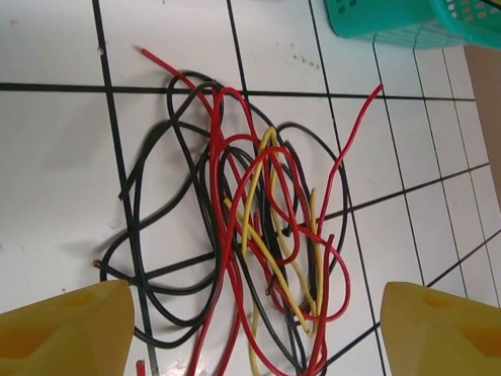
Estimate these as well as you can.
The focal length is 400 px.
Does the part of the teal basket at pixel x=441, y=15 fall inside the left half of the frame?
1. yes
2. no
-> 2
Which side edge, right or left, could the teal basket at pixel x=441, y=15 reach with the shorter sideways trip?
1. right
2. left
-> 1
